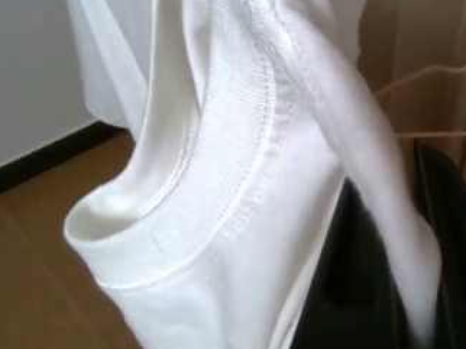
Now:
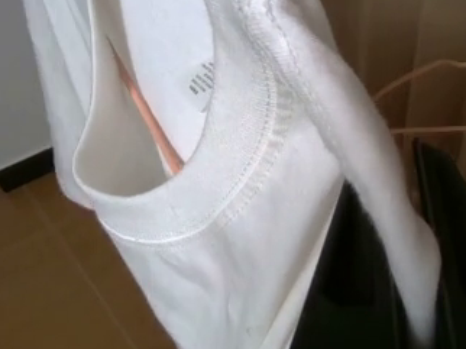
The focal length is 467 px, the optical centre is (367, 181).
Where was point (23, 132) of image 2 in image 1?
out of view
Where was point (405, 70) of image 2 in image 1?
[389, 75]
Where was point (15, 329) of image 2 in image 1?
out of view
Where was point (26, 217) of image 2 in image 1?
out of view
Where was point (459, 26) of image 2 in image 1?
[443, 31]
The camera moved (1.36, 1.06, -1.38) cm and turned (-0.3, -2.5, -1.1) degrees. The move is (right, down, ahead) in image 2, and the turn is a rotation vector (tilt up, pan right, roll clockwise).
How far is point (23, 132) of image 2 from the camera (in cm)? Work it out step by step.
In image 1: out of view, so can't triangulate
Depth by eye ≈ 150.3 cm
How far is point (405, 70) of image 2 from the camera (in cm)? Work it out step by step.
In image 1: (389, 75)
Lens distortion: small
Corrected for the turn = (389, 75) rotated by (0.3, 2.5, 1.1) degrees = (412, 73)
Shift in x = 412 - 405 = 7 px, too small to triangulate
Depth by eye ≈ 114.1 cm
